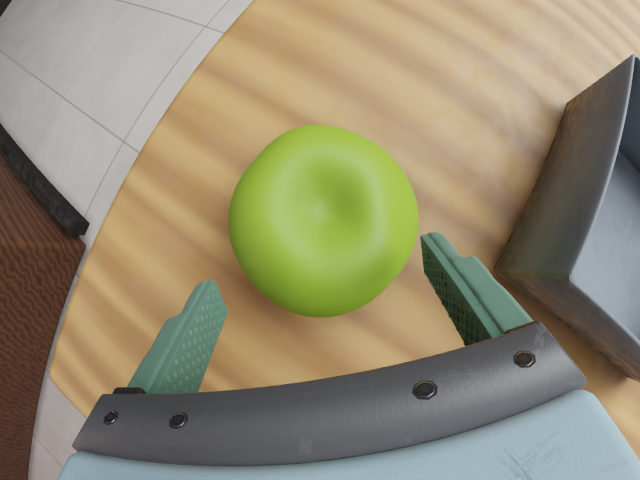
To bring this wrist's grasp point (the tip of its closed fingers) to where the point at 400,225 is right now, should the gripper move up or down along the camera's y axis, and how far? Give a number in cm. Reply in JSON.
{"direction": "up", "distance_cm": 2.5}

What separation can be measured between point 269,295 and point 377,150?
10.4 cm

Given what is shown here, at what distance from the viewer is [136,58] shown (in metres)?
1.17

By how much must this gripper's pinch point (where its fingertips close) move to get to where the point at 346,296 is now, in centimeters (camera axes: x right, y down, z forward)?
(1.5, 1.3, 2.0)

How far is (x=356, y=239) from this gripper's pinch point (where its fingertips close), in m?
0.03

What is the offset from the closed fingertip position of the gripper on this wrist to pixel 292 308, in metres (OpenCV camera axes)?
(-0.015, 0.021, 0.029)

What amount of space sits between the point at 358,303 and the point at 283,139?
0.10 m

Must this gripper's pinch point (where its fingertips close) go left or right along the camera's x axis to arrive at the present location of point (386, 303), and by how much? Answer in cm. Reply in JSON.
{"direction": "right", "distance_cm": 4.9}

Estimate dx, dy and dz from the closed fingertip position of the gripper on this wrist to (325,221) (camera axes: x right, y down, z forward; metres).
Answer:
(0.004, -0.027, 0.029)

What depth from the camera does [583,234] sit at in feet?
0.43

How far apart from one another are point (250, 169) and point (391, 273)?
9.8 centimetres

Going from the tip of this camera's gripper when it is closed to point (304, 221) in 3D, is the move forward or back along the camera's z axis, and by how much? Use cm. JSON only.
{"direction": "forward", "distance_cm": 2.5}

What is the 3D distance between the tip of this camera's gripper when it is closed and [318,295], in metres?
0.02

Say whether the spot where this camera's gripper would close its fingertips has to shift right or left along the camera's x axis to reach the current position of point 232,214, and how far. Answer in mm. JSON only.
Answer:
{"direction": "left", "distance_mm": 49}

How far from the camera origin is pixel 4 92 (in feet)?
4.22

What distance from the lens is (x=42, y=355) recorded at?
1098mm

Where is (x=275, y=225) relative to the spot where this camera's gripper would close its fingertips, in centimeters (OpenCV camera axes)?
(-2.2, -2.5, 1.8)

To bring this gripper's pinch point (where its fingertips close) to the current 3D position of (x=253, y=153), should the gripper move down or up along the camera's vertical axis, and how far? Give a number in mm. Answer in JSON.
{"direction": "up", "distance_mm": 85}

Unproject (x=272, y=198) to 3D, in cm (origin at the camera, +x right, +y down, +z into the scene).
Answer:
(-2.5, -2.2, 17.0)

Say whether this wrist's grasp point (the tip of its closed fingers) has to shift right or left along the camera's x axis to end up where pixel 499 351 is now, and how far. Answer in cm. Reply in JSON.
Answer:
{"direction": "right", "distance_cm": 3.6}
